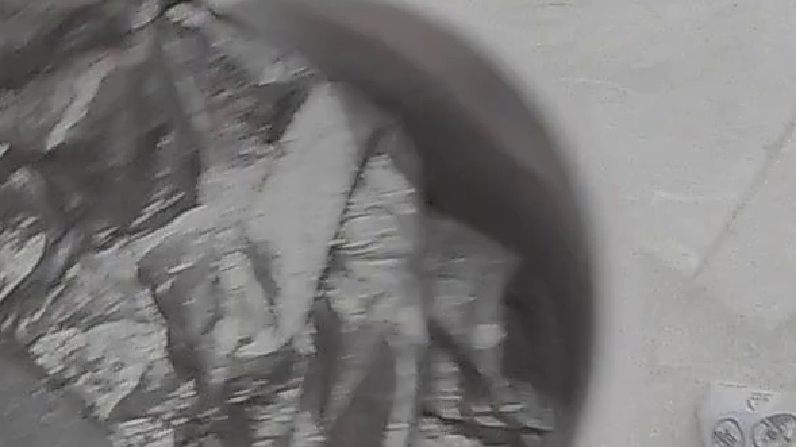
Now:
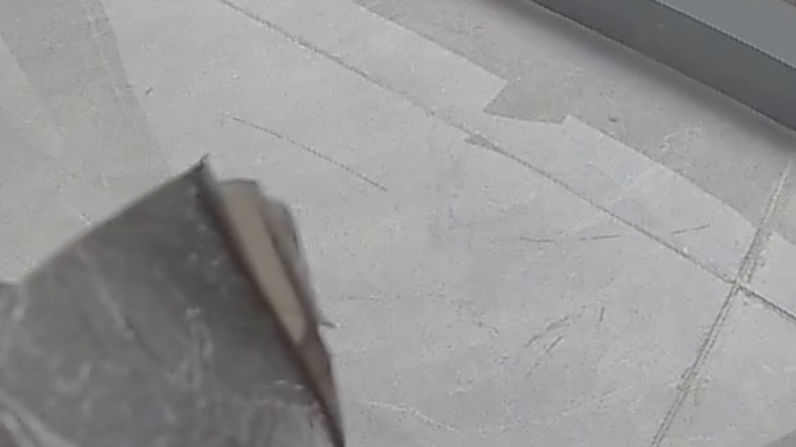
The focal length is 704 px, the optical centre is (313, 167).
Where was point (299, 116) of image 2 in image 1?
out of view
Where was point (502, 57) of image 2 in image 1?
out of view
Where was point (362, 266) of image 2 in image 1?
out of view
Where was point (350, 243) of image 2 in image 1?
out of view
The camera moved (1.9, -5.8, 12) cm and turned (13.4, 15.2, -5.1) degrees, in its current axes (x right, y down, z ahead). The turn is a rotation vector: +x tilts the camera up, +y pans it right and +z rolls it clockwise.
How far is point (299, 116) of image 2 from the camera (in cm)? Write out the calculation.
Same point in image 1: out of view, so can't triangulate
Depth by eye ≈ 45.1 cm
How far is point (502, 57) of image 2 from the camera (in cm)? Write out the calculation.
Same point in image 1: out of view, so can't triangulate
Depth by eye ≈ 46.0 cm
